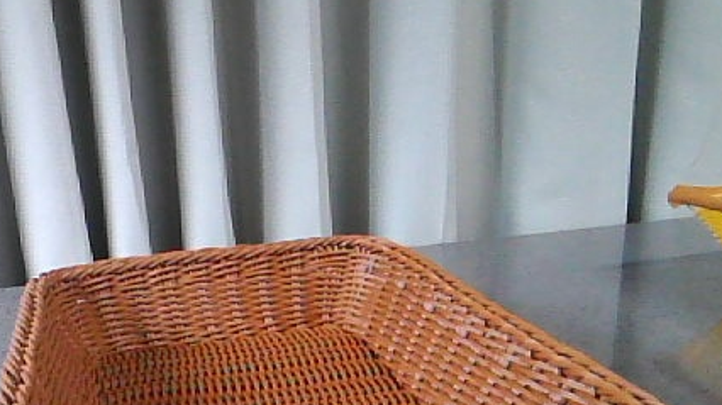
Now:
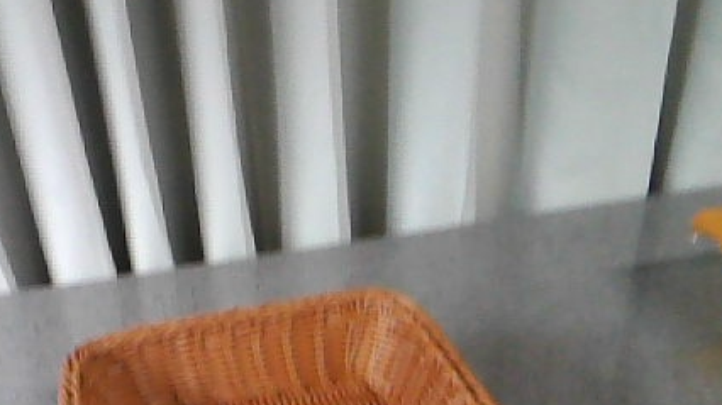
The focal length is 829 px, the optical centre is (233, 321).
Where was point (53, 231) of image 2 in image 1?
[36, 231]
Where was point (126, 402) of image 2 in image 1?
[91, 333]
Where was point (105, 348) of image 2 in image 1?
[73, 273]
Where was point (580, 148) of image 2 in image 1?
[557, 169]
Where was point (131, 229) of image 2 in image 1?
[114, 233]
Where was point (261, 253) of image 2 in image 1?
hidden
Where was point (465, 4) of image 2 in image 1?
[438, 11]
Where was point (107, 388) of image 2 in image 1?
[74, 316]
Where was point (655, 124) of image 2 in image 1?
[628, 145]
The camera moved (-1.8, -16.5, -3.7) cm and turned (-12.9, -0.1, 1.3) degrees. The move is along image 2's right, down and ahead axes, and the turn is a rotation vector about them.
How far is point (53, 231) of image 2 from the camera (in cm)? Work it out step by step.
Match in image 1: (36, 231)
Lens distortion: small
Without the rotation = (36, 231) rotated by (12.9, 0.1, -1.3) degrees = (23, 39)
Parallax in y = 39 − 231 = -192 px
Pixels from centre = 39 − 321 = -282 px
Depth = (focal length × move down − pixels from centre × move ahead) / parallax = (829 × (-16.5) − (-282) × (-3.7)) / (-192) = (-13678.5 − 1043.4) / (-192) = -14721.9 / (-192) = 76.7 cm
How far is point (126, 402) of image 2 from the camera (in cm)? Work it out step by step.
Match in image 1: (91, 333)
Lens distortion: small
Without the rotation = (91, 333) rotated by (12.9, 0.1, -1.3) degrees = (88, 147)
Parallax in y = 147 − 402 = -255 px
Pixels from centre = 147 − 321 = -174 px
Depth = (focal length × move down − pixels from centre × move ahead) / parallax = (829 × (-16.5) − (-174) × (-3.7)) / (-255) = (-13678.5 − 643.8) / (-255) = -14322.3 / (-255) = 56.2 cm
